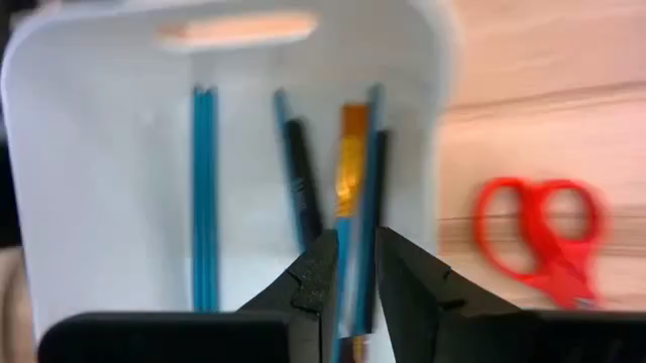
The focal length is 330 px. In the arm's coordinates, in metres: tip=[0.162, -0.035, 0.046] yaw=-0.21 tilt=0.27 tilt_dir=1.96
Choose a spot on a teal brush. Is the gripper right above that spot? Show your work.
Teal brush: at (367, 202)
Spot straight below the gripper: (364, 207)
Gap right in the picture ≈ 0.002 m
Gap up in the picture ≈ 0.002 m
Picture right, in the arm's axes = (cos(yaw), sin(yaw)) = (cos(-0.21), sin(-0.21)) = (0.978, -0.208)
Picture up, in the arm's axes = (-sin(yaw), cos(yaw)) = (0.208, 0.978)
Move = gap right × picture right + gap up × picture up = 0.002 × (0.978, -0.208) + 0.002 × (0.208, 0.978) = (0.002, 0.002) m
Goal = tip + move = (0.162, -0.035) + (0.002, 0.002) = (0.164, -0.033) m
Length of the move = √(0.002² + 0.002²) = 0.003 m
Lined up (within 0.02 m)? 0.003 < 0.02, so yes
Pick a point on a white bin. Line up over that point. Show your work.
White bin: at (102, 151)
Spot straight below the gripper: (364, 207)
Gap right in the picture ≈ -0.122 m
Gap up in the picture ≈ 0.030 m
Picture right, in the arm's axes = (cos(yaw), sin(yaw)) = (cos(-0.21), sin(-0.21)) = (0.978, -0.208)
Picture up, in the arm's axes = (-sin(yaw), cos(yaw)) = (0.208, 0.978)
Move = gap right × picture right + gap up × picture up = -0.122 × (0.978, -0.208) + 0.030 × (0.208, 0.978) = (-0.113, 0.055) m
Goal = tip + move = (0.162, -0.035) + (-0.113, 0.055) = (0.049, 0.020) m
Length of the move = √((-0.113)² + 0.055²) = 0.126 m
Lined up before moving (within 0.02 m)? 0.126 ≥ 0.02, so no
